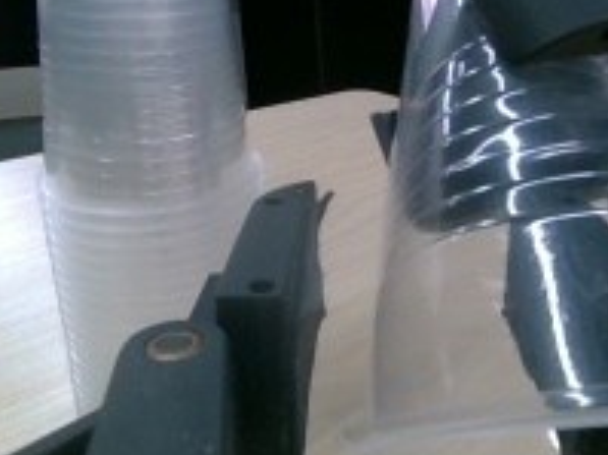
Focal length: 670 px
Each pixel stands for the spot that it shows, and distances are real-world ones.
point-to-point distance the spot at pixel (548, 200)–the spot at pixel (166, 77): 124mm
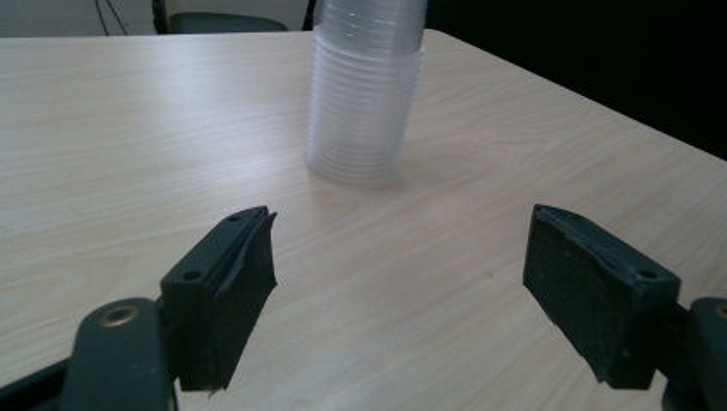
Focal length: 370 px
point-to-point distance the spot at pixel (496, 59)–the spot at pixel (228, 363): 620mm
